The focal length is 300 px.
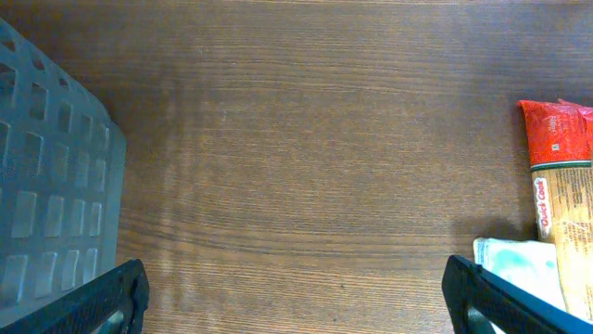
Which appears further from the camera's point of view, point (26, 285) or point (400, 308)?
point (400, 308)

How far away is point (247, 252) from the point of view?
0.280 meters

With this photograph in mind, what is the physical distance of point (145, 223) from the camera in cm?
29.3

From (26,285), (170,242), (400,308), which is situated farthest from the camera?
(170,242)

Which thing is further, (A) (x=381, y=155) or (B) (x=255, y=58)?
(B) (x=255, y=58)

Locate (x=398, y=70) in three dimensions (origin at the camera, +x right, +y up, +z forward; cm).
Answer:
(10.5, 10.1, 31.2)

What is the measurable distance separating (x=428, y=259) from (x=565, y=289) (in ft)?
0.331

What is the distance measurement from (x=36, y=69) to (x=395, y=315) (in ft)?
1.074

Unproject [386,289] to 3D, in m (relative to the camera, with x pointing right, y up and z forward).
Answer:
(0.079, -0.107, 0.265)

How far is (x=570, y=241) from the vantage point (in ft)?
0.781

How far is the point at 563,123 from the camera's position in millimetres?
260

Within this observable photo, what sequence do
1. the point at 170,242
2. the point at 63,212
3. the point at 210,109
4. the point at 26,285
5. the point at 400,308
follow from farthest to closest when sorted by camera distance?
the point at 210,109
the point at 170,242
the point at 400,308
the point at 63,212
the point at 26,285

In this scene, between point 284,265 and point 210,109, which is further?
point 210,109

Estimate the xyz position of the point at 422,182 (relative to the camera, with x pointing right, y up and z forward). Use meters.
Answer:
(0.118, -0.014, 0.284)

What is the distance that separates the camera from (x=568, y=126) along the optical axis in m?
0.258

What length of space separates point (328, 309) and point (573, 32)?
0.371 metres

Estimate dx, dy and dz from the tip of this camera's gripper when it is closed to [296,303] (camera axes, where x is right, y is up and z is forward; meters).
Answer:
(0.000, -0.087, 0.172)

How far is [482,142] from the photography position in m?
0.288

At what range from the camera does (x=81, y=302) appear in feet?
0.228

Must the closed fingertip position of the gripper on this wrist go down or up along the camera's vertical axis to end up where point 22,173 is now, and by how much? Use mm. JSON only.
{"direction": "up", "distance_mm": 31}

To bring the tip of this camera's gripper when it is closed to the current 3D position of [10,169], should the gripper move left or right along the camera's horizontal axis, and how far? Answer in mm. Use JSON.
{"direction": "left", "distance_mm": 164}

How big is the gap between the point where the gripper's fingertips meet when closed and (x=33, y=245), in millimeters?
190

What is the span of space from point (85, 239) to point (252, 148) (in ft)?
0.526

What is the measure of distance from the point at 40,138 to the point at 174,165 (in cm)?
11.9

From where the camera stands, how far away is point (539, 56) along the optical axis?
30.4cm

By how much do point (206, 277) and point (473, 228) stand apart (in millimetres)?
249

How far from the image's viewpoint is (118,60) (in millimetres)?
337
